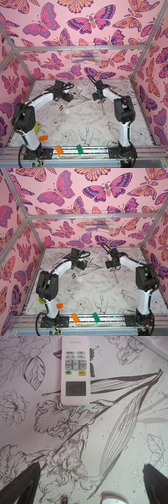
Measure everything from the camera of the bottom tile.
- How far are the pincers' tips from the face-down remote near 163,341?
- About 26.4 cm from the face-down remote near 163,341.
